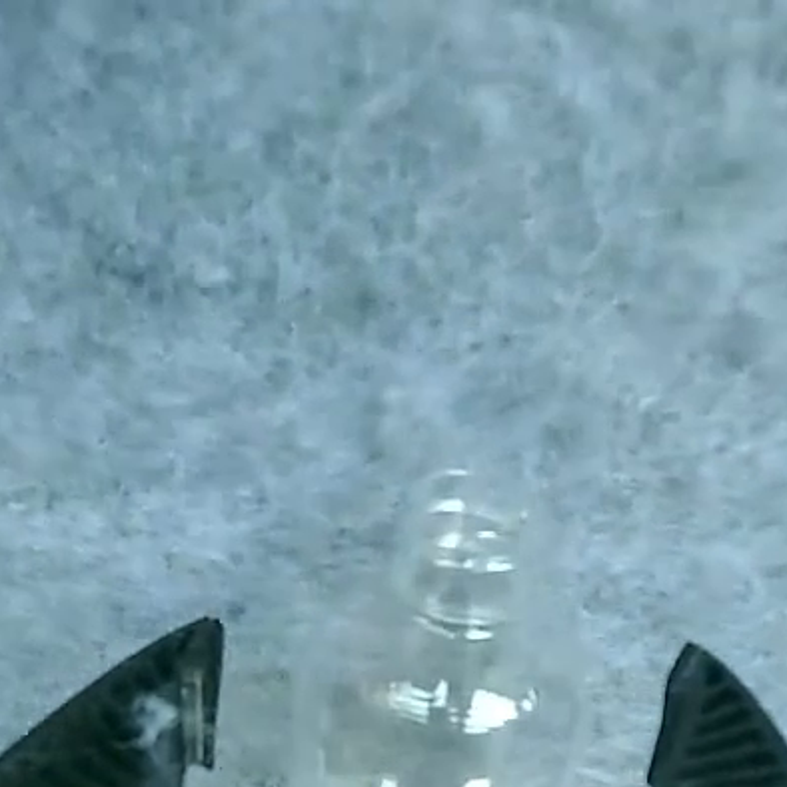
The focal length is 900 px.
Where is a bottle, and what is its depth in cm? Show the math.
Location: (436, 720)
Endpoints: (294, 708), (581, 730)
Size in pixels = sqrt((581 - 294)^2 + (730 - 708)^2) = 288 px
Physical size ≈ 4.9 cm
Depth = focal length * physical size / size in pixels = 900 * 4.9 / 288 = 15.3 cm
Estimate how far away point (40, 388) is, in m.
0.13
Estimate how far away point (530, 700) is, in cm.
15.1
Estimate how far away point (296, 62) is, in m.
0.11
